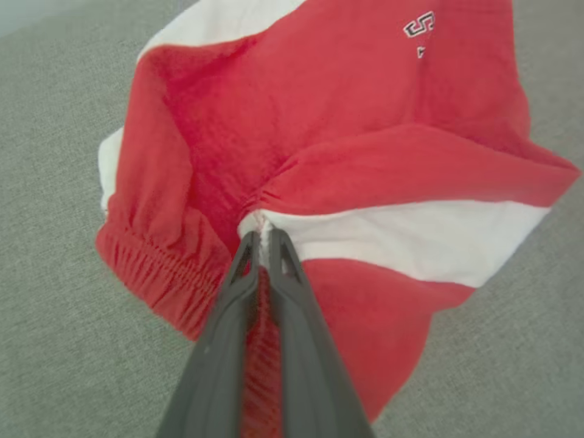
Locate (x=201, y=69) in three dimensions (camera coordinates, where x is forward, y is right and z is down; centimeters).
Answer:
(14.7, -4.6, -7.6)

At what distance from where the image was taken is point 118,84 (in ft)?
0.55

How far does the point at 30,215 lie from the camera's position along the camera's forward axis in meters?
0.13

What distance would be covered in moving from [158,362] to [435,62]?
0.686 feet

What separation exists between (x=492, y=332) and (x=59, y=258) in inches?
8.27

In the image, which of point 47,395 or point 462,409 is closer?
point 47,395

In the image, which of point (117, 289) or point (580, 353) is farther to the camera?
point (580, 353)

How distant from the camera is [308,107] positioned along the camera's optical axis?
152 mm

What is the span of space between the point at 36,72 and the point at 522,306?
0.31 m

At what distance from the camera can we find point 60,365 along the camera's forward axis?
113 millimetres

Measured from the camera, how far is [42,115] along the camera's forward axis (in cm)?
15.7

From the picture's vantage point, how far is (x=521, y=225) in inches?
5.67

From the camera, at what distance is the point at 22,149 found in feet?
0.48

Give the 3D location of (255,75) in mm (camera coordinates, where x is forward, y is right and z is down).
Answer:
(155, -19, -75)

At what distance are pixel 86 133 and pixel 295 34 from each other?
12.8 centimetres

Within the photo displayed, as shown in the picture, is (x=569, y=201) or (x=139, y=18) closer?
(x=569, y=201)

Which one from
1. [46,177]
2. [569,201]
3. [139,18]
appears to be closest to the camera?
[46,177]

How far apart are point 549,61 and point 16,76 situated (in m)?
0.35

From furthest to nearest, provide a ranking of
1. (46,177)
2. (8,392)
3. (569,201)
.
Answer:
(569,201) > (46,177) > (8,392)

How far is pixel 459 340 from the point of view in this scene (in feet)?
0.47

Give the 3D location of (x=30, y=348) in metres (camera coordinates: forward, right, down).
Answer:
(0.113, -0.116, 0.058)

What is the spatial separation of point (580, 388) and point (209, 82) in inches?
9.52

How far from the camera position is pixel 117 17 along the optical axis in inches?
7.81
